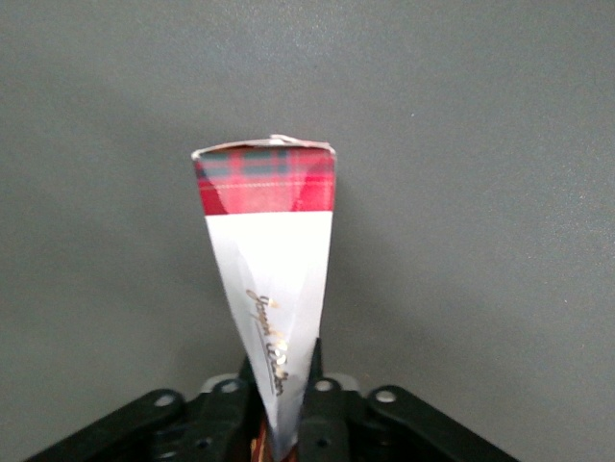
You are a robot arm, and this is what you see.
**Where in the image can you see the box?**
(x=274, y=250)

